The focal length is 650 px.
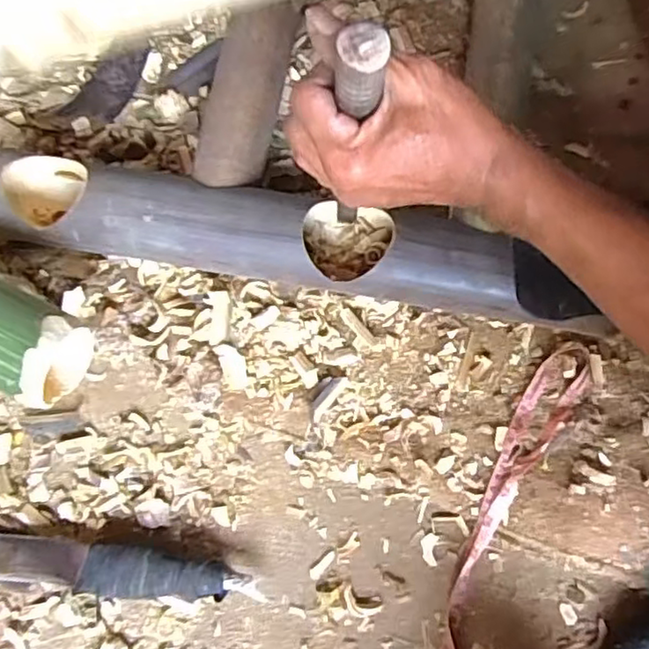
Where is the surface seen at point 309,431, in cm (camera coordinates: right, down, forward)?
(-1.1, 8.5, 51.0)

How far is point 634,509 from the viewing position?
1.553 feet

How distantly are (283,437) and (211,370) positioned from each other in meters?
0.078

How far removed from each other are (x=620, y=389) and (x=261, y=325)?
0.292 meters

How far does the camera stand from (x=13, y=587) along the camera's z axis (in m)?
0.489

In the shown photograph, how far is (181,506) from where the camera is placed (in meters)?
0.502

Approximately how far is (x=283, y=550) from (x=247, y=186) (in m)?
0.285

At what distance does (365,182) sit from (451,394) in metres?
0.224

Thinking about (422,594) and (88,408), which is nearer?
(422,594)

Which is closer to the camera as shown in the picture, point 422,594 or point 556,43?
point 422,594

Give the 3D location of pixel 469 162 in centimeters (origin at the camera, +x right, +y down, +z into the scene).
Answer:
(7.8, -8.7, 34.9)

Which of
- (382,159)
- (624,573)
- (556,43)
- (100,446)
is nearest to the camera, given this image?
(382,159)

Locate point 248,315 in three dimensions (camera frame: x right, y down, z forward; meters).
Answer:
(-0.062, -0.007, 0.540)

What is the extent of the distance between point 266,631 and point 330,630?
0.154 ft

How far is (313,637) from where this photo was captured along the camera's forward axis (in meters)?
0.471

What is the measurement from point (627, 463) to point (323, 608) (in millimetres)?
254

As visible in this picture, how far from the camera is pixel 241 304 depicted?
1.774 ft

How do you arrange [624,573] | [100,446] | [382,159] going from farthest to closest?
[100,446]
[624,573]
[382,159]

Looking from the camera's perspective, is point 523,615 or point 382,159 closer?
point 382,159

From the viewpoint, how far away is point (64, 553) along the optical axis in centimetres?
48.5

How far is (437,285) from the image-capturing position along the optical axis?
49.3 cm

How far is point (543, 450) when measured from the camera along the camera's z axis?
49.3 cm

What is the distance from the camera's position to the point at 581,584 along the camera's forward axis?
0.472m
